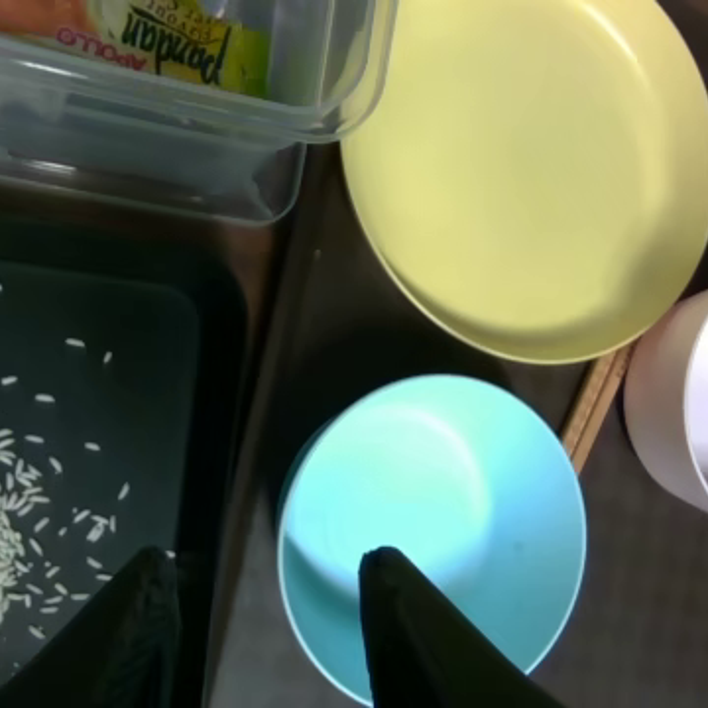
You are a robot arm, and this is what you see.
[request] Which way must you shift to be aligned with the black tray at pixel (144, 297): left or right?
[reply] Hmm, left.
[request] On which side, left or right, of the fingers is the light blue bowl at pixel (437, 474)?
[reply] Right.
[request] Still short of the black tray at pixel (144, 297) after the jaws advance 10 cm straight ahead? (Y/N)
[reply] Y
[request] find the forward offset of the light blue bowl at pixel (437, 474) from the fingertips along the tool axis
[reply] 153 mm.
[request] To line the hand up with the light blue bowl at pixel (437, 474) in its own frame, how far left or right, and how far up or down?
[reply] The gripper should go 74 mm to the right and 94 mm down.
